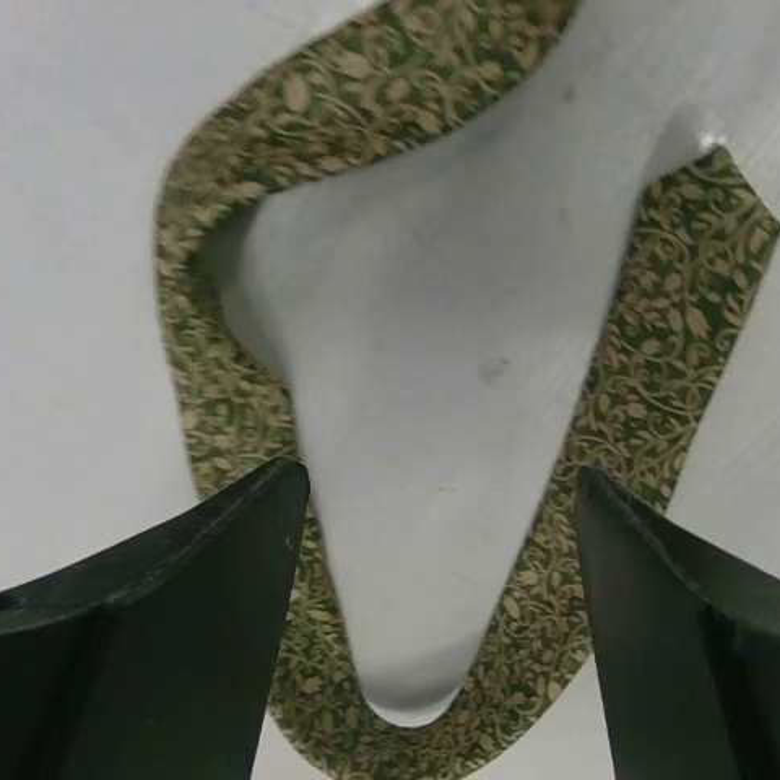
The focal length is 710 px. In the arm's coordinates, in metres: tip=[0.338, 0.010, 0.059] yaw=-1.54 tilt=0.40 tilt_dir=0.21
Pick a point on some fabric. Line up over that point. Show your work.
Fabric: pixel (390, 82)
Spot straight below the gripper: (458, 372)
Offset right in the image ≈ -0.014 m
Offset up in the image ≈ 0.074 m
Image right, in the arm's axes = (cos(yaw), sin(yaw)) = (cos(-1.54), sin(-1.54)) = (0.031, -1.000)
Image up, in the arm's axes = (-sin(yaw), cos(yaw)) = (1.000, 0.031)
Move = offset right * image right + offset up * image up = -0.014 * (0.031, -1.000) + 0.074 * (1.000, 0.031) = (0.074, 0.016) m
Goal = tip + move = (0.338, 0.010) + (0.074, 0.016) = (0.412, 0.026) m
Length of the move = sqrt(0.074^2 + 0.016^2) = 0.076 m
Lined up to begin with (within 0.02 m)? 0.076 >= 0.02, so no
